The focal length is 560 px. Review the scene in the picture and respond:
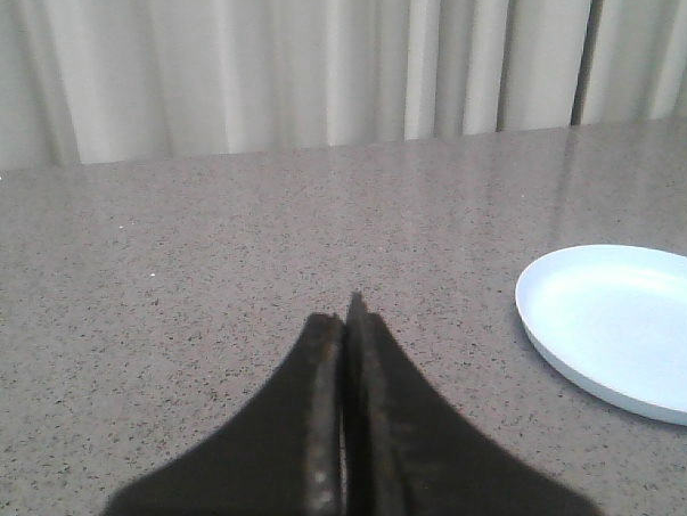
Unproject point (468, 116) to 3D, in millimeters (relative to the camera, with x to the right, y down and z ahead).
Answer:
(177, -199, 778)

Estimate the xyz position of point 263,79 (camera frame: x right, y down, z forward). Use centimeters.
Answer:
(-10.2, -22.8, 70.3)

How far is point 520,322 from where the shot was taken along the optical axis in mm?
417

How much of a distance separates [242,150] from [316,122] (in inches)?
4.23

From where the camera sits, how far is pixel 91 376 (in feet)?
1.235

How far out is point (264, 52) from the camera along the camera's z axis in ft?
2.254

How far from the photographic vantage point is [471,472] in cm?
6.7

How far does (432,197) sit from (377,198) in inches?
2.36

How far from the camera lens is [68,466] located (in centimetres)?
31.7

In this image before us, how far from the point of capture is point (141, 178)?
66.8 centimetres

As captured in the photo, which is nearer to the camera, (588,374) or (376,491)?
(376,491)

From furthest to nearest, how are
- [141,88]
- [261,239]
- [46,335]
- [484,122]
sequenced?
[484,122]
[141,88]
[261,239]
[46,335]

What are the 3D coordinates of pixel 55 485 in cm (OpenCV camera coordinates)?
(-15.3, 12.0, 30.6)

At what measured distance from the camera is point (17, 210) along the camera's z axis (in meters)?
0.597

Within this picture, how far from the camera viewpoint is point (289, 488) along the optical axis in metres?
0.062

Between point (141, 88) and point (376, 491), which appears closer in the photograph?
point (376, 491)

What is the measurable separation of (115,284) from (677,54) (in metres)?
0.784

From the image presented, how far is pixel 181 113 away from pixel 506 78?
1.443 ft

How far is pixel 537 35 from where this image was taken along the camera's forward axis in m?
0.738

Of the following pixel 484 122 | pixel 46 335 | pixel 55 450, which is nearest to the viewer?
pixel 55 450

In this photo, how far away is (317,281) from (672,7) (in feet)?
2.140

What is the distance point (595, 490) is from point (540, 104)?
61.4 cm

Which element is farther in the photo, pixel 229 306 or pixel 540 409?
pixel 229 306
